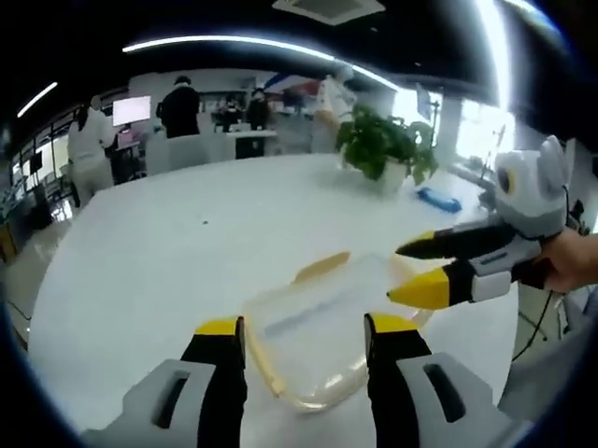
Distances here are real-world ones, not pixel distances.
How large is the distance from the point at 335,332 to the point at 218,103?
13.281 feet

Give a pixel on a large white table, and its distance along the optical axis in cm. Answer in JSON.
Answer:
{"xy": [159, 252], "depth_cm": 28.4}

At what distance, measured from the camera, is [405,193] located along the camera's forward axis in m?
0.657

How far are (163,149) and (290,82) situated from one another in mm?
3790

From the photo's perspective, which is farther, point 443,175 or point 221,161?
point 443,175

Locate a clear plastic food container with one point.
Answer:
(322, 341)

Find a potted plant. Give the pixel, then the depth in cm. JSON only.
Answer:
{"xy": [383, 149], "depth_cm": 54.1}

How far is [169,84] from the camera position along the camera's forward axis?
2.231 metres

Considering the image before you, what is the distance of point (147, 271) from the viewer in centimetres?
24.1

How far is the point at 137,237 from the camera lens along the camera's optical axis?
0.311 meters

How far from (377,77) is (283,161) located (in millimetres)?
4151

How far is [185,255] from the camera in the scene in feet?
0.951

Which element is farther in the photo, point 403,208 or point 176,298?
point 403,208

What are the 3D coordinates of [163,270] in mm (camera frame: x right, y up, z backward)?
(-223, -72, -251)

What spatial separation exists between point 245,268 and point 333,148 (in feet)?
4.001

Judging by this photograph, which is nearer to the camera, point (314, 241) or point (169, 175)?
point (314, 241)

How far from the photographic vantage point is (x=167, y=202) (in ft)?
1.530

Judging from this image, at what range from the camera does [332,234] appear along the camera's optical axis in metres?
0.383

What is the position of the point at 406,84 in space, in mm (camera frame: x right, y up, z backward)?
(2347, 3217, -3238)

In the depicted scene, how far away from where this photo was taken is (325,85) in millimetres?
1126
